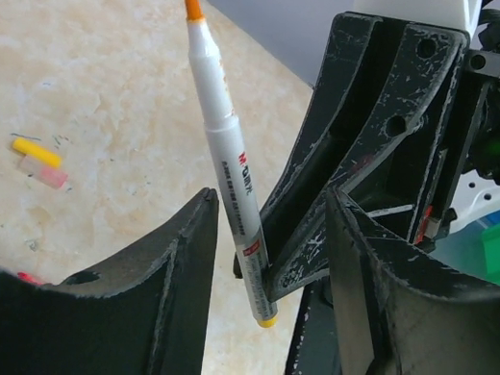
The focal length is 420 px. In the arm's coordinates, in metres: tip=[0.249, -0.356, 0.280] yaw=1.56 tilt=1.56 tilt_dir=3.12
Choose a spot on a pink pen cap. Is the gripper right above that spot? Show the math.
Pink pen cap: pixel (38, 170)
Spot straight below the gripper: (87, 350)
Error right in the picture ~ -0.081 m
Error up in the picture ~ 0.133 m
Picture right, in the arm's axes = (cos(yaw), sin(yaw)) = (cos(1.56), sin(1.56)) = (0.011, 1.000)
Picture up, in the arm's axes = (-sin(yaw), cos(yaw)) = (-1.000, 0.011)
Move = error right * picture right + error up * picture up = -0.081 * (0.011, 1.000) + 0.133 * (-1.000, 0.011) = (-0.134, -0.080) m
New position = tip + move = (0.249, -0.356) + (-0.134, -0.080) = (0.115, -0.436) m
Distance to move = sqrt((-0.134)**2 + (-0.080)**2) = 0.156 m
Lined up (within 0.02 m)? 0.156 >= 0.02, so no
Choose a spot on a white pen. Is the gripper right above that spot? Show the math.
White pen: pixel (223, 132)
Spot straight below the gripper: (87, 350)
Error right in the picture ~ -0.034 m, ignoring height (the point only appears right of the landing spot because of the viewpoint)
Error up in the picture ~ -0.005 m, ignoring height (the point only appears above the landing spot because of the viewpoint)
Picture right, in the arm's axes = (cos(yaw), sin(yaw)) = (cos(1.56), sin(1.56)) = (0.011, 1.000)
Picture up, in the arm's axes = (-sin(yaw), cos(yaw)) = (-1.000, 0.011)
Move = error right * picture right + error up * picture up = -0.034 * (0.011, 1.000) + (-0.005) * (-1.000, 0.011) = (0.005, -0.034) m
New position = tip + move = (0.249, -0.356) + (0.005, -0.034) = (0.254, -0.390) m
Distance to move = sqrt(0.005**2 + (-0.034)**2) = 0.034 m
Lined up (within 0.02 m)? 0.034 >= 0.02, so no
